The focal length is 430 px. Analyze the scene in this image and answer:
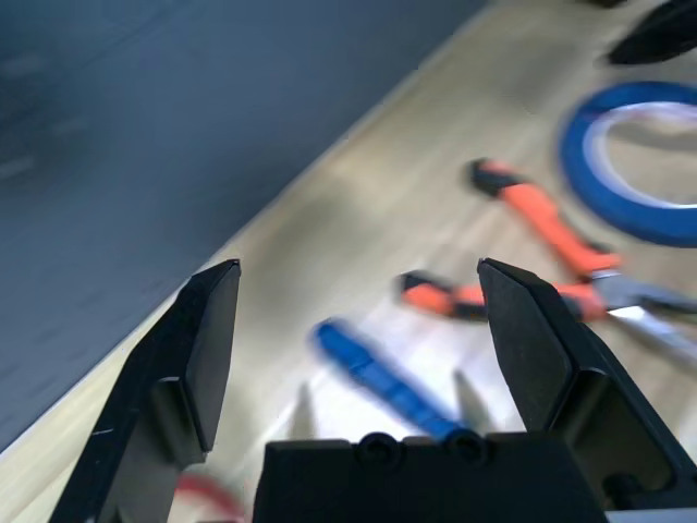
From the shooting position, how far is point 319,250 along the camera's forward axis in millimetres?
269

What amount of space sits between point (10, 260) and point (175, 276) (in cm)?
7.9

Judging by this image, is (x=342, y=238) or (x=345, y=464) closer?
(x=345, y=464)

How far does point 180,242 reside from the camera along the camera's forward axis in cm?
22.1

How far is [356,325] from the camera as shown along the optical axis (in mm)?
247

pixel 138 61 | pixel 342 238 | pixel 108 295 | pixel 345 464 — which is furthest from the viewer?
pixel 342 238

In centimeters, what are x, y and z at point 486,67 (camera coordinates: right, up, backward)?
(10.1, 14.4, -31.3)

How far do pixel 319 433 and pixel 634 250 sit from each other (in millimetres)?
202

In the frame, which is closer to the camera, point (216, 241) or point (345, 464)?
point (345, 464)

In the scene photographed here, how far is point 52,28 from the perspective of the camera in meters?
0.135

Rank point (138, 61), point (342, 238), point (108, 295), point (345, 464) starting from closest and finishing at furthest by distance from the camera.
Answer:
1. point (345, 464)
2. point (138, 61)
3. point (108, 295)
4. point (342, 238)

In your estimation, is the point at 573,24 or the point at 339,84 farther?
the point at 573,24

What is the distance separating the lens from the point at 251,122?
0.215 m

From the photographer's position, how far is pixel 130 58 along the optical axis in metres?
0.157

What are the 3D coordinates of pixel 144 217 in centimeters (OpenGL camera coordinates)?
(-9.4, 2.1, -19.7)

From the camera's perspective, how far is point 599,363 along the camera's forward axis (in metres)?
0.082

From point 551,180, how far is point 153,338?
258 millimetres

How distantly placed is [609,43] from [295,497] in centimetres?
38.0

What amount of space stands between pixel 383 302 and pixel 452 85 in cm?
17.1

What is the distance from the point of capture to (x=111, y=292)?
0.677 feet

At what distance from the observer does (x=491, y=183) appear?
26.6 centimetres

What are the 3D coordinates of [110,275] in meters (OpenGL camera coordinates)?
(-0.112, -0.005, -0.200)

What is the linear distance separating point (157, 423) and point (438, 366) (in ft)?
0.566
